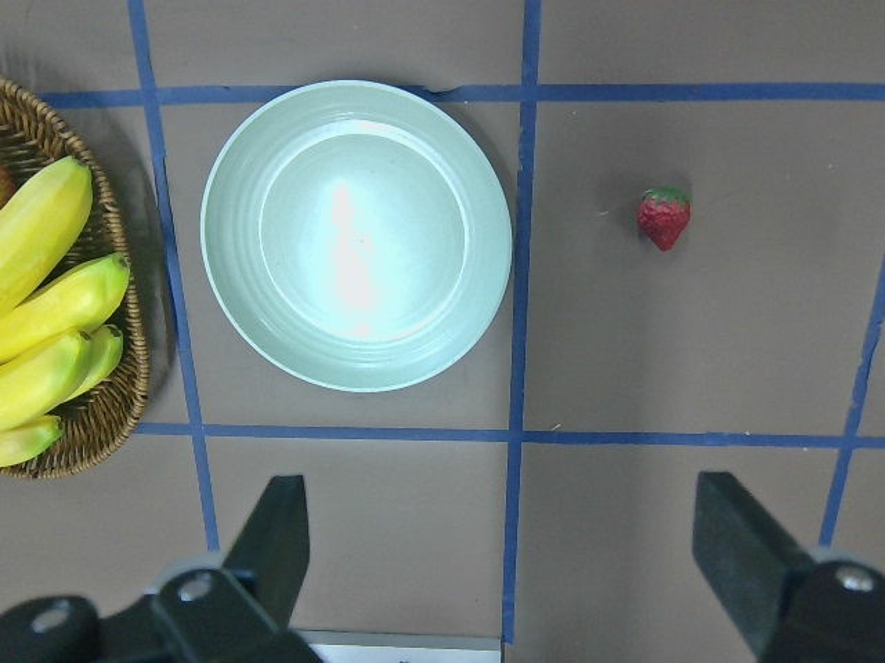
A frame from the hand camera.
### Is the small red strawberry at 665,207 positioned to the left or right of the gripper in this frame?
Right.

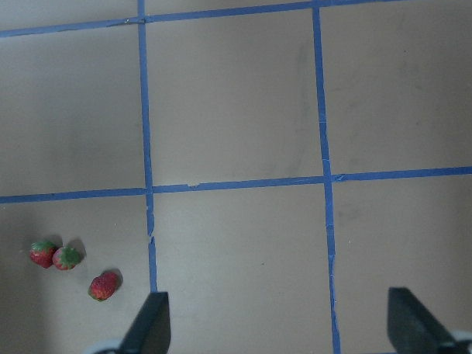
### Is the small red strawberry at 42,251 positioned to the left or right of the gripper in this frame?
Left.

